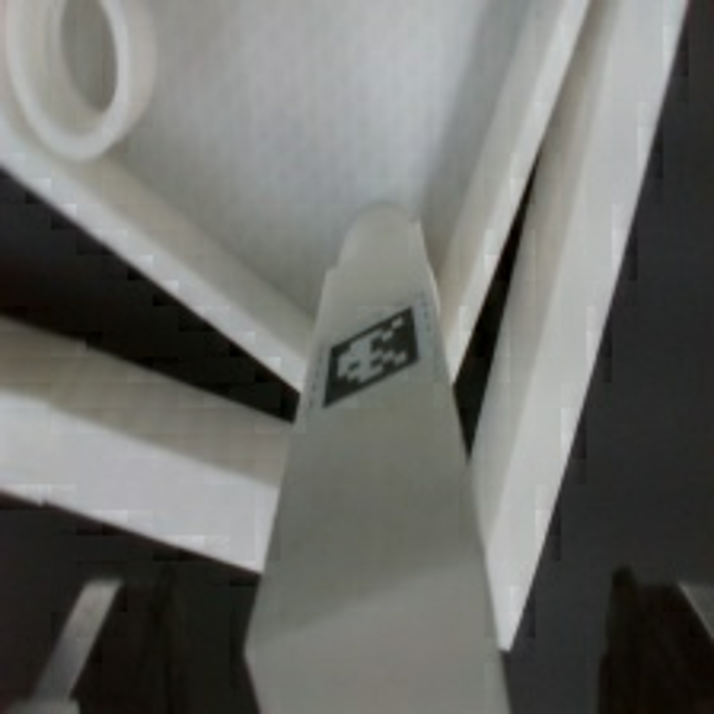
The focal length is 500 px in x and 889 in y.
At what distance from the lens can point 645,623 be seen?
7.6 centimetres

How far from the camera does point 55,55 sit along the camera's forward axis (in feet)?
0.512

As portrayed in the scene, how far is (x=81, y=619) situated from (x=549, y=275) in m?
0.145

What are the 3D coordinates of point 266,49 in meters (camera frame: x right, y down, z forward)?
(-0.032, -0.057, 0.168)

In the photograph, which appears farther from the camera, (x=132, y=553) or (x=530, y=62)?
(x=132, y=553)

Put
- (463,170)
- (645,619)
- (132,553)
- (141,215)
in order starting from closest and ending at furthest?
(645,619), (141,215), (463,170), (132,553)

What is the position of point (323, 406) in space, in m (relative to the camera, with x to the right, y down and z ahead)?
(-0.008, 0.006, 0.098)

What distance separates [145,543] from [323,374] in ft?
0.425

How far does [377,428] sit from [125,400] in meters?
0.125

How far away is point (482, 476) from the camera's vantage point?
0.666 ft

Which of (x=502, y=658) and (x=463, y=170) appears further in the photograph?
(x=502, y=658)

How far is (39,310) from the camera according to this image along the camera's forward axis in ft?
0.598

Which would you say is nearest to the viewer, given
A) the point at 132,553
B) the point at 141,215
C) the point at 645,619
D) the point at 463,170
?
the point at 645,619

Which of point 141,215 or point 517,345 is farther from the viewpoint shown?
point 517,345

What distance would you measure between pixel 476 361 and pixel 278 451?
0.267 feet

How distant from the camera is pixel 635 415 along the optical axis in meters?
0.216

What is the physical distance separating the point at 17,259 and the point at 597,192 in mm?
198

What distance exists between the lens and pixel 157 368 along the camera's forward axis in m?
0.191

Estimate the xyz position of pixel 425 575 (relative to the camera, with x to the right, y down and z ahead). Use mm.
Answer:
(8, 15, 60)

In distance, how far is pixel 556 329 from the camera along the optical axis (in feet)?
0.559

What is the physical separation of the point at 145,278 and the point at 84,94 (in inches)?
1.53

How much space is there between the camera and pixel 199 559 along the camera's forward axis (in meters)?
0.210

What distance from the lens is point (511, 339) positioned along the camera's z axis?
0.189 meters
